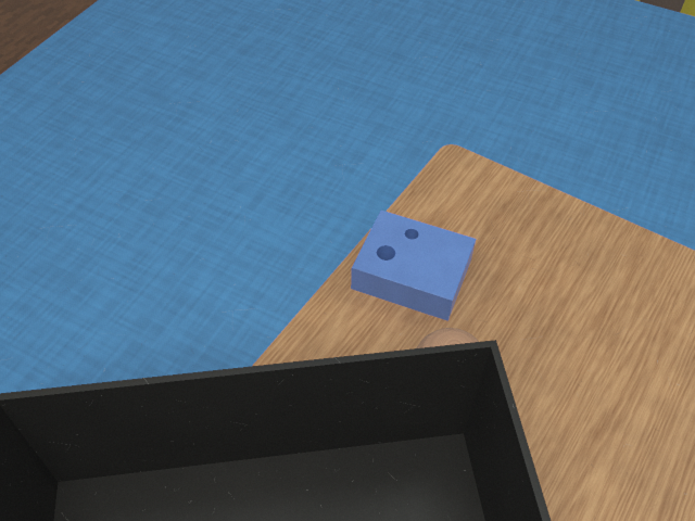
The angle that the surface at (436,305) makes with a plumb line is 0 degrees.
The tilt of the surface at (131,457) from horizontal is 90 degrees.
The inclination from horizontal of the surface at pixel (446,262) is 0 degrees.
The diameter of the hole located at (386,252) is 1.4 centimeters.
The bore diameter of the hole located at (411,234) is 1.0 centimeters.
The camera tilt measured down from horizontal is 52 degrees.
